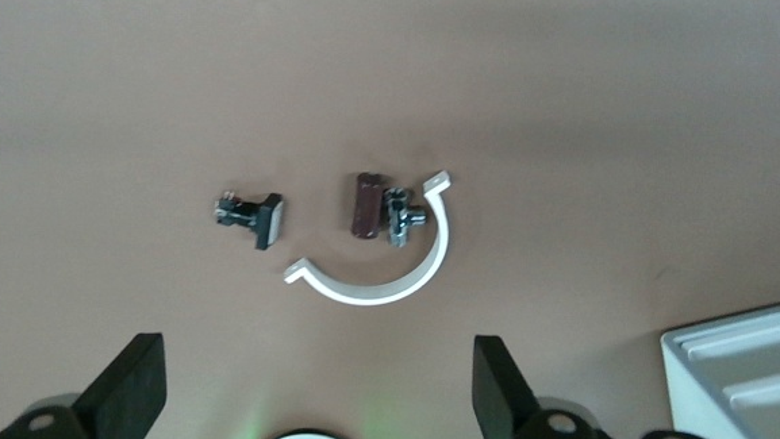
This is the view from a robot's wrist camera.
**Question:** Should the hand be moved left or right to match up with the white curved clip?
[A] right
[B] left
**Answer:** A

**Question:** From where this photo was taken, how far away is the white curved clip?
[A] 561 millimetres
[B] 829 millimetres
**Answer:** A

